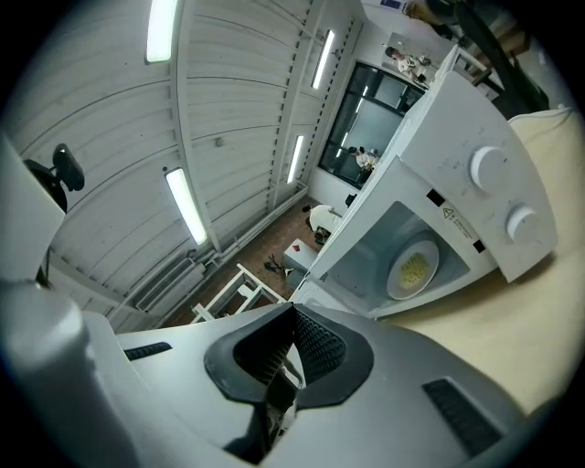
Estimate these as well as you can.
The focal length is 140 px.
> Where along the depth axis is pixel (396,125), counting from the camera?
(A) 3.8 m
(B) 2.1 m
(C) 12.5 m
(D) 6.9 m
(B)
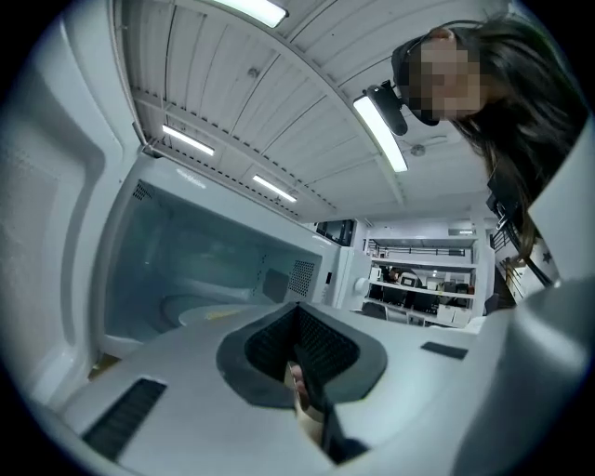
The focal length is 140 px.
> Where along the depth axis is pixel (322,181), counting from the camera?
(A) 0.7 m
(B) 2.5 m
(C) 1.6 m
(D) 1.1 m
(B)
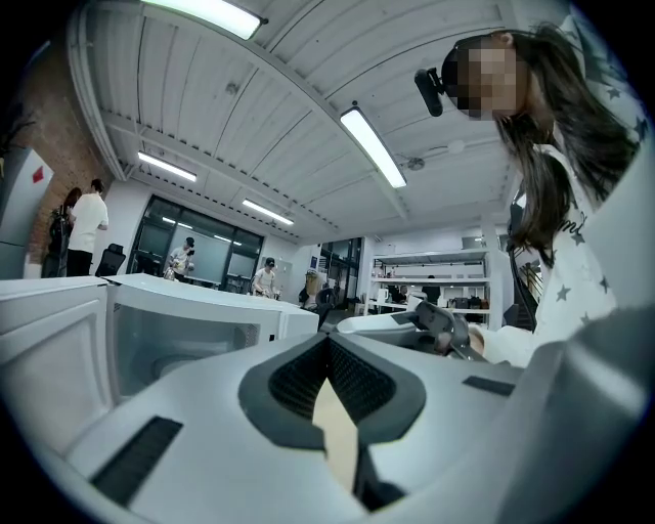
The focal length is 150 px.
> Where along the depth axis is pixel (275,173), counting from the camera?
(A) 2.0 m
(B) 0.9 m
(A)
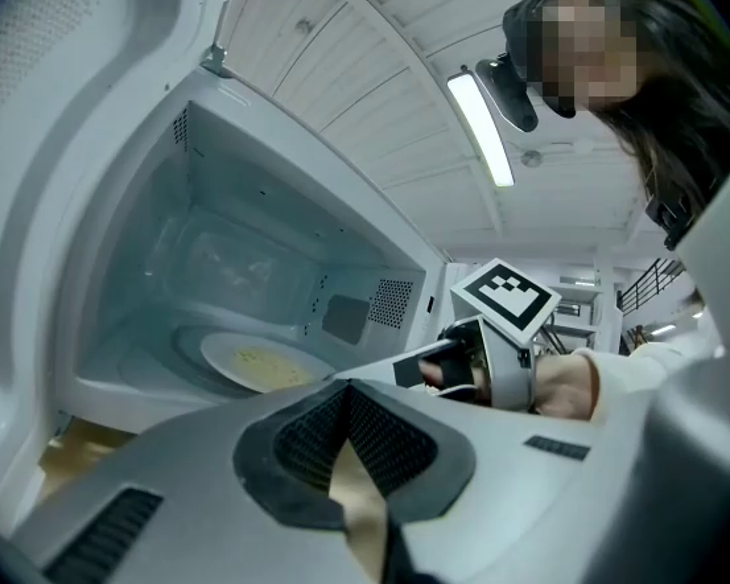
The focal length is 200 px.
> Where along the depth axis is pixel (329,109), counting from the camera?
(A) 2.9 m
(B) 1.4 m
(C) 1.0 m
(D) 2.0 m
(B)
